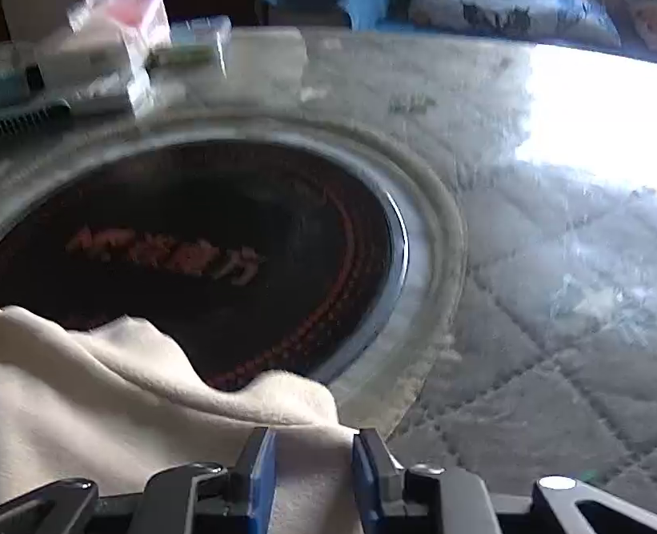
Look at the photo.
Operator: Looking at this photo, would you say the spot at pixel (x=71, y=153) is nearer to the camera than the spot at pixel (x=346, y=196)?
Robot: Nope
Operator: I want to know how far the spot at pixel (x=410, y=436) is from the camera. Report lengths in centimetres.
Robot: 19.5
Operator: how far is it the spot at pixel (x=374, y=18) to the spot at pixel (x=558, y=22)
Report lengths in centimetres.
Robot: 50.7
